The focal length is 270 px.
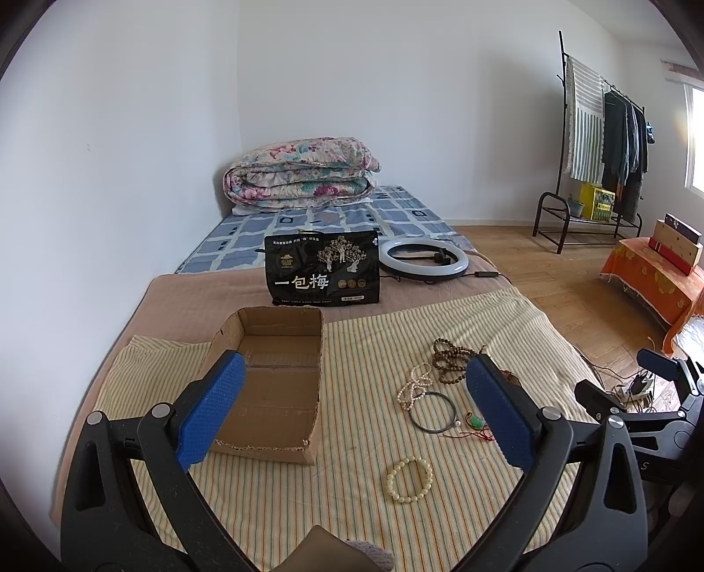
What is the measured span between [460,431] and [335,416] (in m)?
0.178

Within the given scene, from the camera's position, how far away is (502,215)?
1952 millimetres

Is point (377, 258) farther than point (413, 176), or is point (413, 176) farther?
point (413, 176)

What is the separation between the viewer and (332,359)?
0.441 m

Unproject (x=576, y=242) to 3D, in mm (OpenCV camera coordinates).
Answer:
(1822, -284, 1649)

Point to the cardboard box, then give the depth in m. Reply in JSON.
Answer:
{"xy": [273, 383], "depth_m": 0.387}

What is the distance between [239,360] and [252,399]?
0.310 metres

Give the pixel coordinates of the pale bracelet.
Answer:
[409,480]

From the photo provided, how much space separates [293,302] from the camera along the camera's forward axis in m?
0.575

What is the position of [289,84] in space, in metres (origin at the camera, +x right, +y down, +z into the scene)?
(-0.395, -1.202, 1.349)

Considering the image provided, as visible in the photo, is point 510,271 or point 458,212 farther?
point 458,212

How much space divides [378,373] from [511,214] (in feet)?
6.952

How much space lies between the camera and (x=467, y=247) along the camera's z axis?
859 millimetres

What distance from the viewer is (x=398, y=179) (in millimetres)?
1752

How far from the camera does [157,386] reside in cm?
35.4

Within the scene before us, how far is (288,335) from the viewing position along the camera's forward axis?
19.08 inches

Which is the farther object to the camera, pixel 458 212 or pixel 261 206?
pixel 458 212

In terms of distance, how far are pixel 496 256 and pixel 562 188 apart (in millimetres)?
932

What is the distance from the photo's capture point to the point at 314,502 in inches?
9.20

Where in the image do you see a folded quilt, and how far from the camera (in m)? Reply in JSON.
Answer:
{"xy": [302, 172], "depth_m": 1.191}
